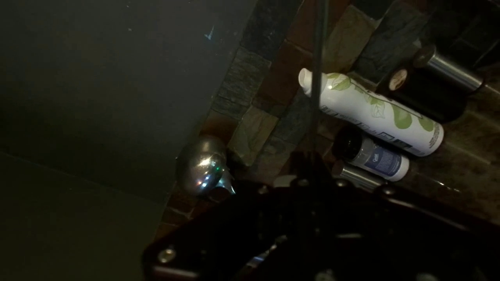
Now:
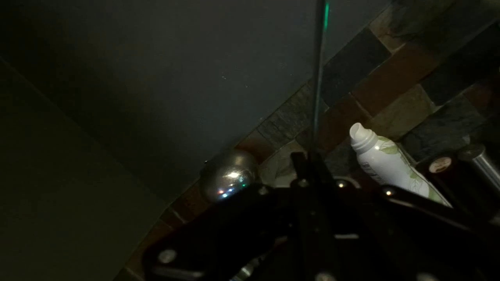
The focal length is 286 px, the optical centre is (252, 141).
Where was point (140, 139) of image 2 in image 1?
[110, 157]
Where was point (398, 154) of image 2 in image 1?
[352, 86]
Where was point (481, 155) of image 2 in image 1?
[434, 56]
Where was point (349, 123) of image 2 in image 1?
[296, 71]
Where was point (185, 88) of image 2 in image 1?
[127, 94]
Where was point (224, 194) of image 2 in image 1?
[203, 184]
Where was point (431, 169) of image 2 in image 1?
[391, 87]
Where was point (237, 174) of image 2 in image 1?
[208, 160]
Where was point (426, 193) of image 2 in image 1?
[391, 113]
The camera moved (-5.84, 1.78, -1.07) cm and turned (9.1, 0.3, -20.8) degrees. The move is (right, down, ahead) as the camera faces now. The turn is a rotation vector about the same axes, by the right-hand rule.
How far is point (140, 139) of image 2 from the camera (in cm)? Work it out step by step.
Same point in image 1: (110, 157)
Lens distortion: small
With the camera's turn undone = (110, 157) rotated by (-9.1, -0.3, 20.8) degrees = (103, 150)
Disparity in x = 103 − 140 = -37 px
Pixels from centre = 103 − 252 = -149 px
Depth = (focal length × move right − pixels from centre × move ahead) / disparity = (286 × (-5.84) − (-149) × (-1.07)) / (-37) = (-1670.24 − 159.43) / (-37) = -1829.67 / (-37) = 49.5 cm
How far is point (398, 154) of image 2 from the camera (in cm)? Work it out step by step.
Same point in image 1: (352, 86)
Lens distortion: small
With the camera's turn undone = (352, 86) rotated by (-9.1, -0.3, 20.8) degrees = (354, 169)
Disparity in x = 354 − 398 = -44 px
Pixels from centre = 354 − 252 = 102 px
Depth = (focal length × move right − pixels from centre × move ahead) / disparity = (286 × (-5.84) − 102 × (-1.07)) / (-44) = (-1670.24 − (-109.14)) / (-44) = -1561.1 / (-44) = 35.5 cm
